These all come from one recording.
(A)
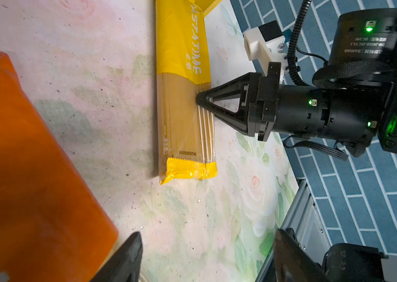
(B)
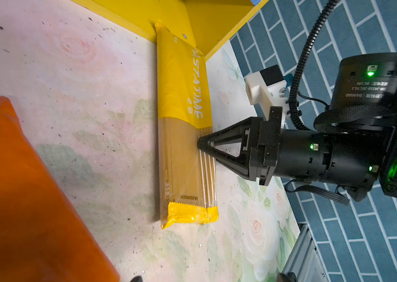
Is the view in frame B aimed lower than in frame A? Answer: no
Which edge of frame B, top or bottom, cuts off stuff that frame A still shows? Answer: bottom
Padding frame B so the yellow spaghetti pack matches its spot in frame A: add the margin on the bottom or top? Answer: bottom
